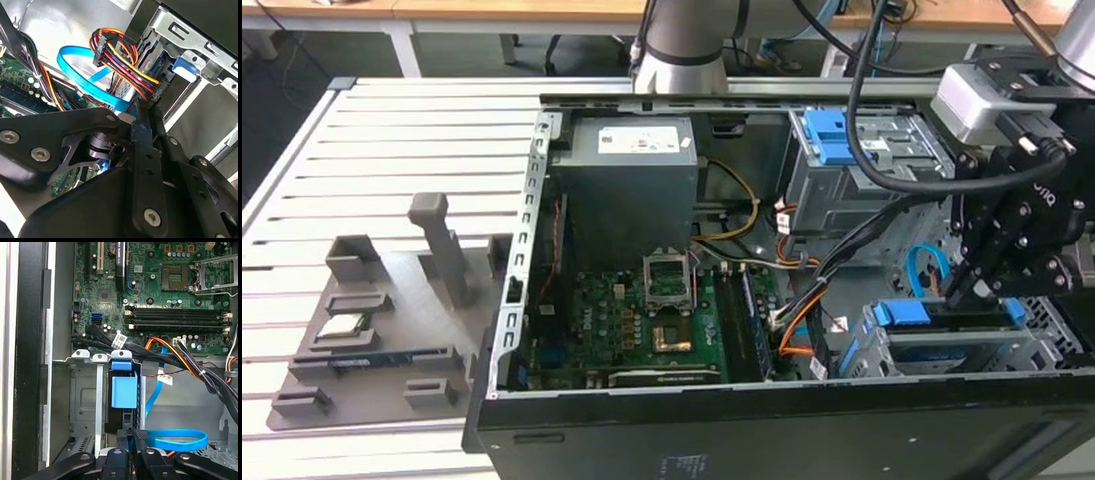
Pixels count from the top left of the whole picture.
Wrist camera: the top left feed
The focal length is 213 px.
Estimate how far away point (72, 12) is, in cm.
26.4
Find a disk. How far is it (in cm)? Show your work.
Location: (185, 67)
Endpoints: (174, 62), (197, 76)
Size in pixels = √((197 - 174)² + (76 - 62)²) = 27 px
Physical size ≈ 1.8 cm
Depth = focal length × physical size / size in pixels = 213 × 1.8 / 27 = 14.2 cm
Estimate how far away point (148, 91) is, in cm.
15.6
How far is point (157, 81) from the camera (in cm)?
15.2
